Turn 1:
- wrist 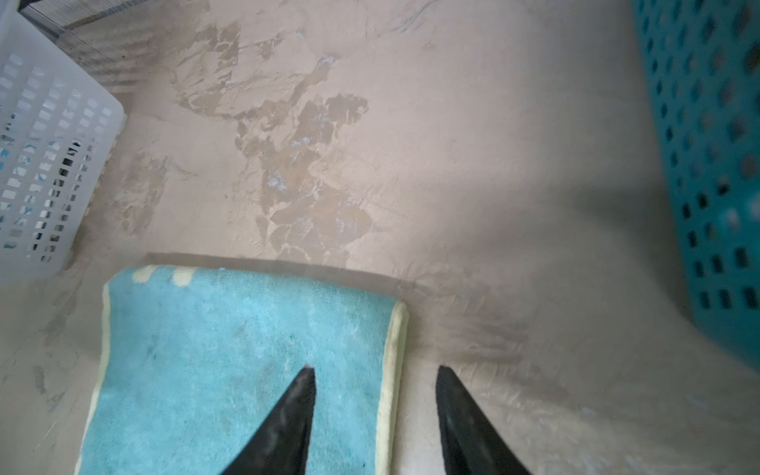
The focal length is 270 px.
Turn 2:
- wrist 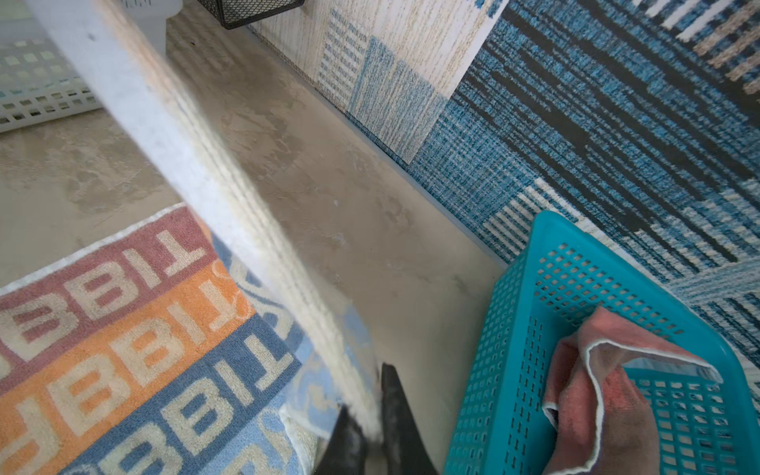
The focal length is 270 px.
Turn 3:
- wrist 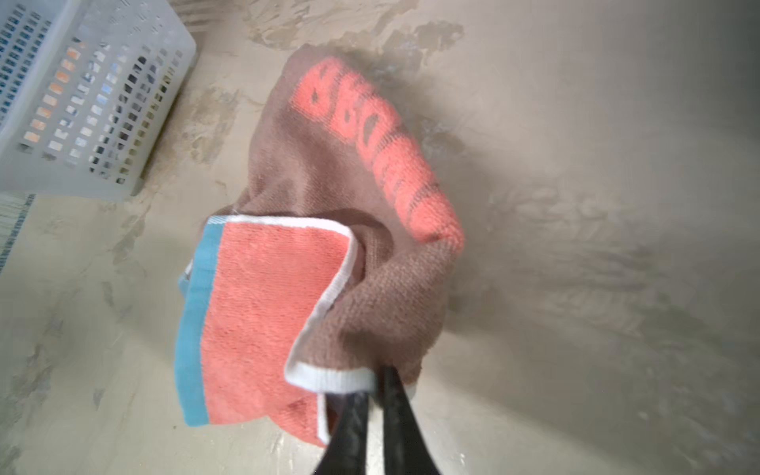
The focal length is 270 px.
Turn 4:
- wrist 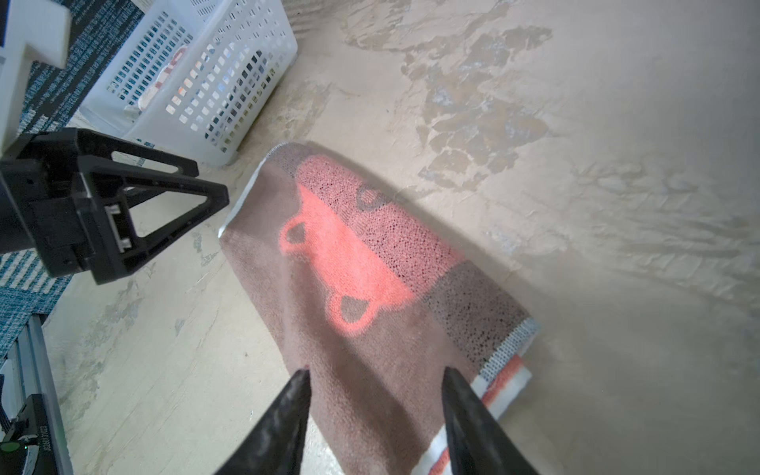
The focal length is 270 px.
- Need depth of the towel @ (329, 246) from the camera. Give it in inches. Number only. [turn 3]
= 5.5
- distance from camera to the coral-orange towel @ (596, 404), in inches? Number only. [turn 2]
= 9.9
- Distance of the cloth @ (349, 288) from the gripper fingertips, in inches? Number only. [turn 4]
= 3.7
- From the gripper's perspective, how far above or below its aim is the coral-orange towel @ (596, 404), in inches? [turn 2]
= down 6.3
